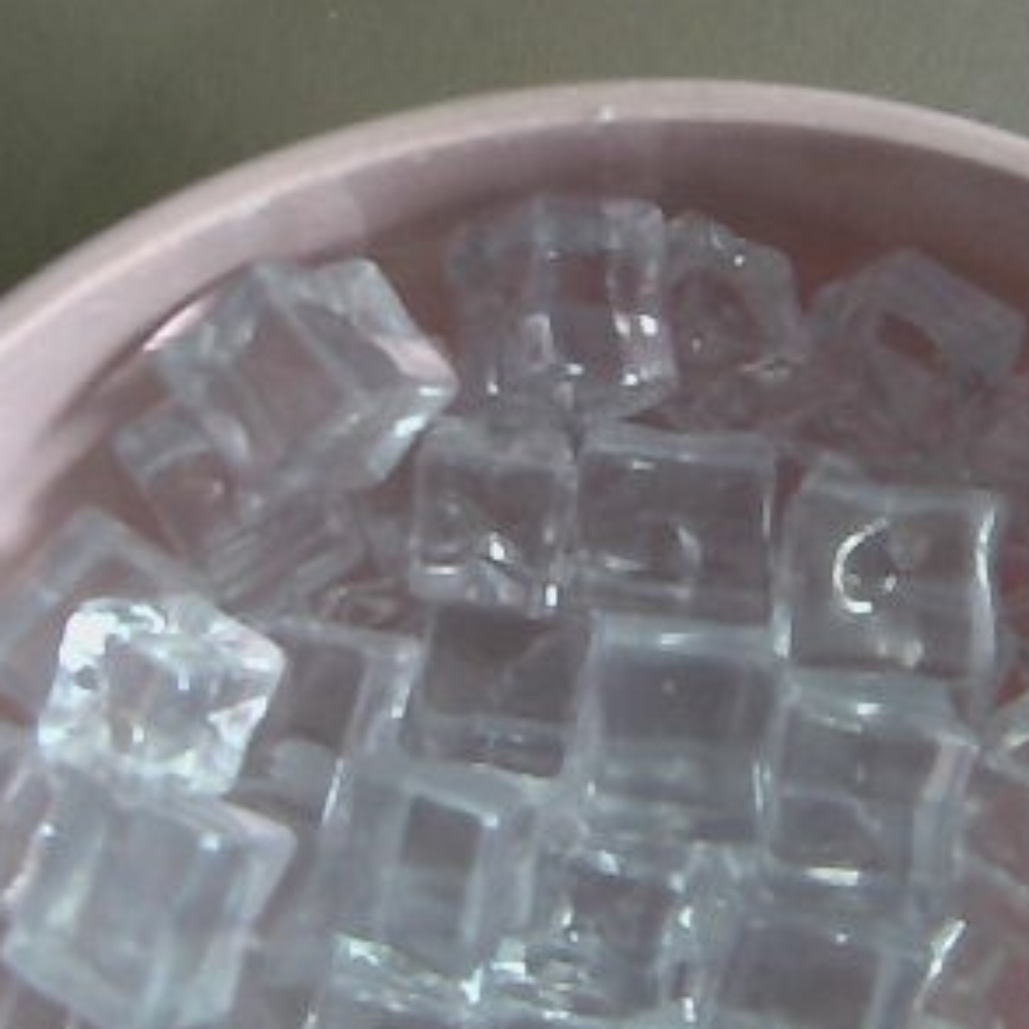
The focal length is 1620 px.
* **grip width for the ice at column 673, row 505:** 0.02m
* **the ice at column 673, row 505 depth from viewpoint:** 0.19m
